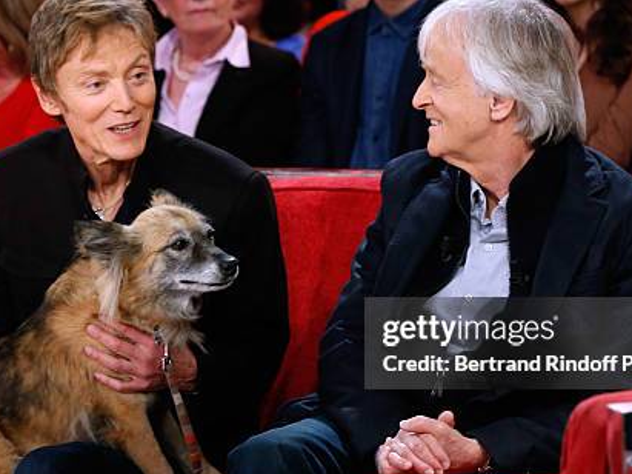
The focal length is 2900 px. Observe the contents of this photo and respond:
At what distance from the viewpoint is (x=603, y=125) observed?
837 cm

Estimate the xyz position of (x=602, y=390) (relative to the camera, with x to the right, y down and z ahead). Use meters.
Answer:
(0.52, 0.28, 5.29)

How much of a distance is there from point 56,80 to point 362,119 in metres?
2.96

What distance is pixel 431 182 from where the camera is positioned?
5825 millimetres

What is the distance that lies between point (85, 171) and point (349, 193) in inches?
29.1

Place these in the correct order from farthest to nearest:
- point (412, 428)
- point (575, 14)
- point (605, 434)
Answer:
point (575, 14) → point (412, 428) → point (605, 434)

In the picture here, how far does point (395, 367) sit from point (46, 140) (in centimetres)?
122

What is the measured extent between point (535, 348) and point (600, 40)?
320cm

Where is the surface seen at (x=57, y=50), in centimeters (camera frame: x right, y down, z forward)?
(-54, -39, 610)

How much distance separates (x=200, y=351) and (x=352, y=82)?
9.85 ft

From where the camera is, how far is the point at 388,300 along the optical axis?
5.69 metres

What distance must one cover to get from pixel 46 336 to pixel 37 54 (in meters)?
0.63

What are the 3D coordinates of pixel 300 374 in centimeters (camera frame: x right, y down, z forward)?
(-4, 32, 667)

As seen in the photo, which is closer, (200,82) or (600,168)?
(600,168)

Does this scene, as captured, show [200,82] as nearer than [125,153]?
No

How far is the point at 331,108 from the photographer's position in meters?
9.03

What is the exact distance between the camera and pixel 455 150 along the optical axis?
18.3 feet

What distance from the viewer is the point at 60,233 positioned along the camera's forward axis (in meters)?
6.28

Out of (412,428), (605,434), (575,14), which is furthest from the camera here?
(575,14)

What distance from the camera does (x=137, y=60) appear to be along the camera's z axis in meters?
6.11

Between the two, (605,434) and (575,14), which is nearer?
(605,434)

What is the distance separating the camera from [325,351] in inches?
231

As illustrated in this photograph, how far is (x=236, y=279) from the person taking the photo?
610 cm
